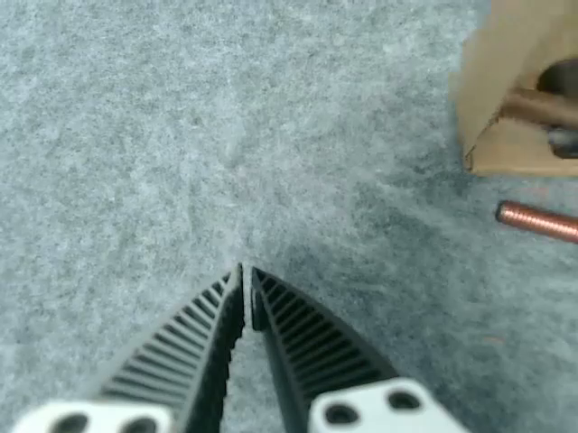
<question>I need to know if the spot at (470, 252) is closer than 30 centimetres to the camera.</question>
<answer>yes</answer>
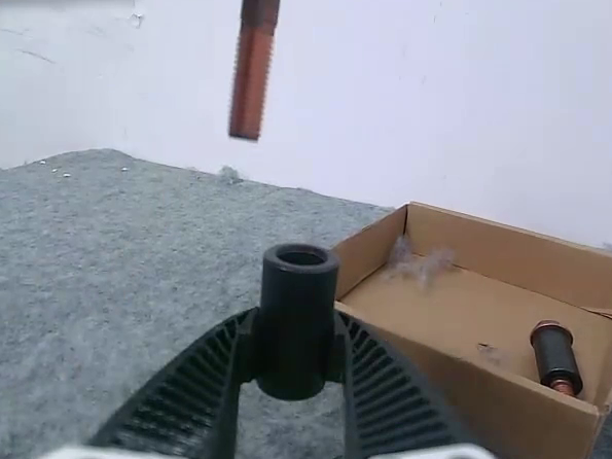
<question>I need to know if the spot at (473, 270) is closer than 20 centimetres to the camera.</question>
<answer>no</answer>
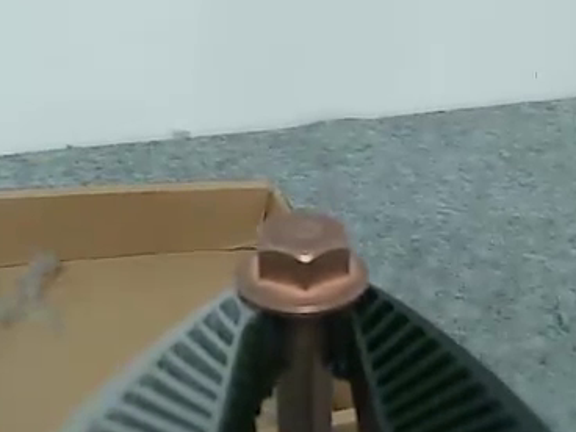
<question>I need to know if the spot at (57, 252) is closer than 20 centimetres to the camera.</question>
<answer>no</answer>
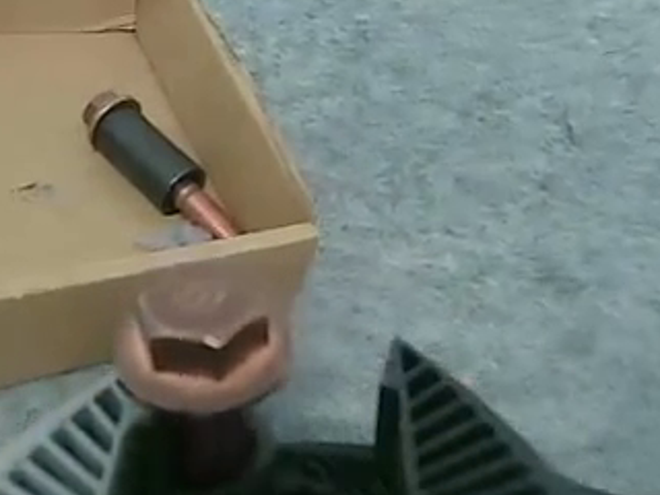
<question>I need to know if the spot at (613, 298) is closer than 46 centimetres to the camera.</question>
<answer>yes</answer>
